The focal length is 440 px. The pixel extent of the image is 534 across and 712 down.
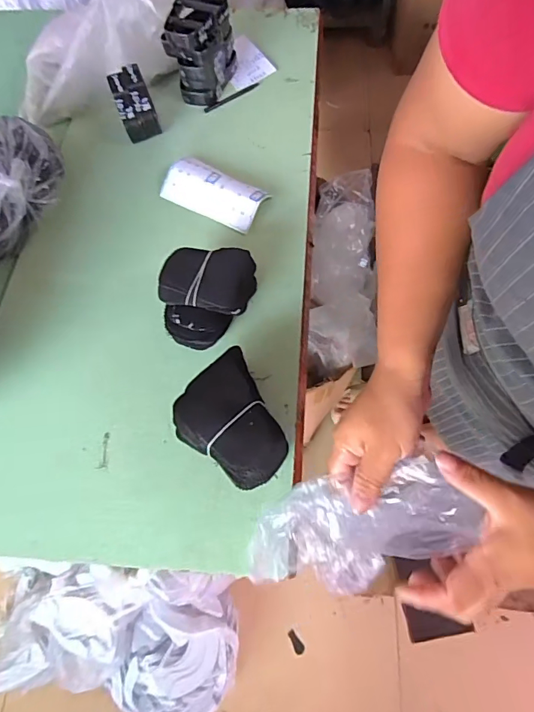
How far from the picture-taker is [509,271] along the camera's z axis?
0.234 m

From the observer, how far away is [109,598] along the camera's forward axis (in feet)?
3.639

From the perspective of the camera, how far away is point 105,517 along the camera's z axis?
0.648m

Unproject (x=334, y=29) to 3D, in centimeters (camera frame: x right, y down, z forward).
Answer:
(29.2, -140.5, 169.7)

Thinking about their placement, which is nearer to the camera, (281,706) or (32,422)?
(32,422)

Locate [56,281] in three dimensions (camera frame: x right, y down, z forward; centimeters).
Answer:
(-37.1, -14.0, 79.2)

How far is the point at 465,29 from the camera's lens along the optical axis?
230mm

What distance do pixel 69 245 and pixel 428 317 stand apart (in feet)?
2.290

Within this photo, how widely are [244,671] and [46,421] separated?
0.926 meters

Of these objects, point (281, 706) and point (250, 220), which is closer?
point (250, 220)

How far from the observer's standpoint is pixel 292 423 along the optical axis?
67.0 cm

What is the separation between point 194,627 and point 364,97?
6.343 ft

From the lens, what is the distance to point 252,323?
72.4cm

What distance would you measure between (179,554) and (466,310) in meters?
0.481

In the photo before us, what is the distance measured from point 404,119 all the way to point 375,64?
1808 mm

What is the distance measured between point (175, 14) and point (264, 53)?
0.692ft

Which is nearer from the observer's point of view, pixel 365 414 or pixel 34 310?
pixel 365 414

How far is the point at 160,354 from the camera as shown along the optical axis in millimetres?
725

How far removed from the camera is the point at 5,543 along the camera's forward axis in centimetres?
64.6

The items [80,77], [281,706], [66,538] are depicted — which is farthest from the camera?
[281,706]

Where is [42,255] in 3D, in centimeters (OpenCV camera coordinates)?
(-40.6, -19.2, 80.9)

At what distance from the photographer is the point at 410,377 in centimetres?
36.4

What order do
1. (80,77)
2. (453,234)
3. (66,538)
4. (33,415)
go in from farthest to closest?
(80,77) → (33,415) → (66,538) → (453,234)
